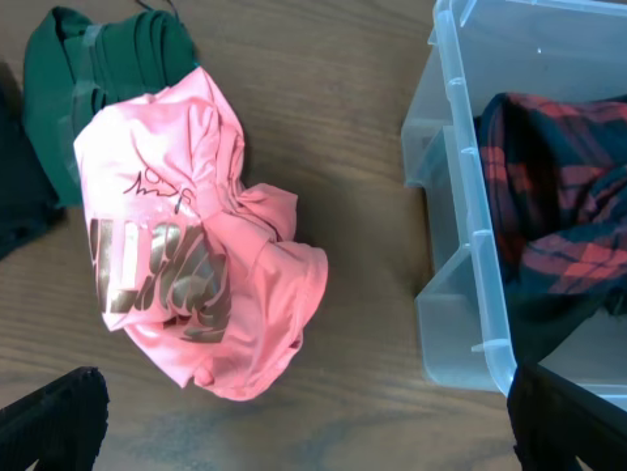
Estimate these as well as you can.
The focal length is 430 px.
For this image, determine the depth of the point at (519,389). (in centimeters) Just the number. -> 8.7
I want to know how far the point at (13,128) is from the camera. (in centimeters) Just the number. -> 31.0
how far the point at (533,254) from the point at (13,128)
(in centimeters) Just the number. -> 37.1
What distance separates the point at (609,267) from the camera (centimeters)? Just the number. -> 26.3
Which is closest to the camera between the point at (286,399) and the point at (533,254)? -> point at (533,254)
Find the distance between the point at (353,168) and the camera. (in centimeters) Just the number. -> 38.6
Estimate depth: the point at (305,233). (in centimeters) Just the number. -> 35.4
